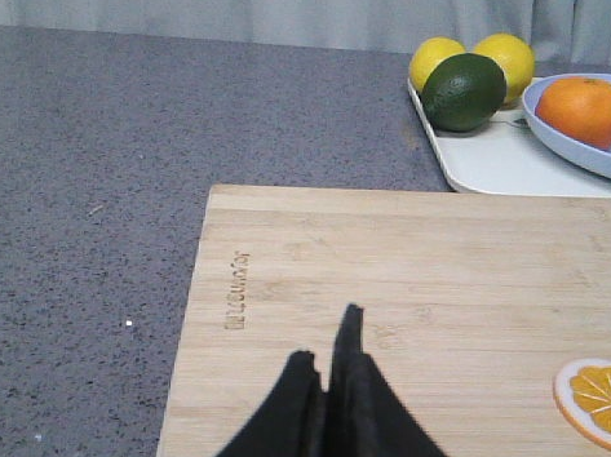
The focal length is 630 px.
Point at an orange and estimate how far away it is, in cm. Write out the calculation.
Pixel: (584, 107)
Edge pixels: (569, 136), (597, 79)
Apparent size = √((597 - 569)² + (136 - 79)²) = 64 px
Physical size ≈ 5.5 cm
Depth = focal length · physical size / apparent size = 630 · 5.5 / 64 = 54.1 cm
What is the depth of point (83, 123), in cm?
55.4
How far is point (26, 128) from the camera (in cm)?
53.8
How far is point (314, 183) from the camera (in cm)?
49.5
